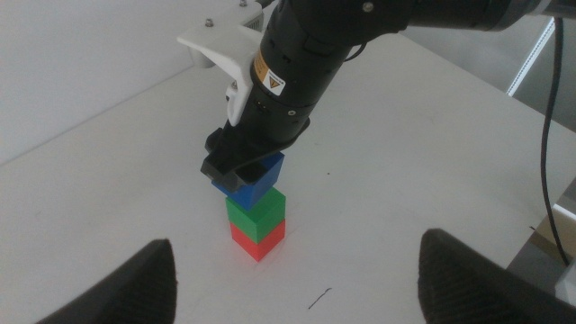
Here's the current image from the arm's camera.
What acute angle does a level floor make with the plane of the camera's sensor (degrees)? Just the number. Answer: 38
